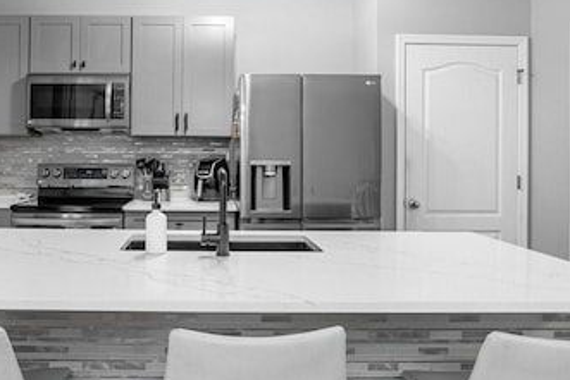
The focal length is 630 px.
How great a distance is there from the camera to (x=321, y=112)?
4019 millimetres

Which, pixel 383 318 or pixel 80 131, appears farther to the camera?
pixel 80 131

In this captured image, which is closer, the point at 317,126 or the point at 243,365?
the point at 243,365

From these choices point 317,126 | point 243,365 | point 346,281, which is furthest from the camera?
point 317,126

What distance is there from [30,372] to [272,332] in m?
0.71

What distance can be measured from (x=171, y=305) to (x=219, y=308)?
12cm

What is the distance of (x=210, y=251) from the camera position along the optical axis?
2.27 metres

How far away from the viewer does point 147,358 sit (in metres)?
1.86

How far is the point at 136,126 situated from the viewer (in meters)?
4.47

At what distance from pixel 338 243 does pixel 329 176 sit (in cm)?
157

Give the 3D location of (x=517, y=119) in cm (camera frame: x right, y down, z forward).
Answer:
(156, -49, 445)

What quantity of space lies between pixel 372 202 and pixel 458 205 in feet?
2.35

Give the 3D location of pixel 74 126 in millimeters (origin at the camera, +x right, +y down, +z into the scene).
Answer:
(-1501, -453, 4313)

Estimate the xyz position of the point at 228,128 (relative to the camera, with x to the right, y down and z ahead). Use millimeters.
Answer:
(-421, -455, 4544)

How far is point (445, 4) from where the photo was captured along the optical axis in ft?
14.3

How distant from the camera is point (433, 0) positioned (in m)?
4.34

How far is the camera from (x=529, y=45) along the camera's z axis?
14.6 feet

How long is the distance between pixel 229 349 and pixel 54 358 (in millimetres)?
725

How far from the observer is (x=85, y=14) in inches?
180

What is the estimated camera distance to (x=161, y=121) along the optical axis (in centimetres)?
449

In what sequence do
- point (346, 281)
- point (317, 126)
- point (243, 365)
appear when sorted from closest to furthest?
point (243, 365) < point (346, 281) < point (317, 126)

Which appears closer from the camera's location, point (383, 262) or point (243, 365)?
point (243, 365)

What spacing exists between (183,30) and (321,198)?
1612 millimetres
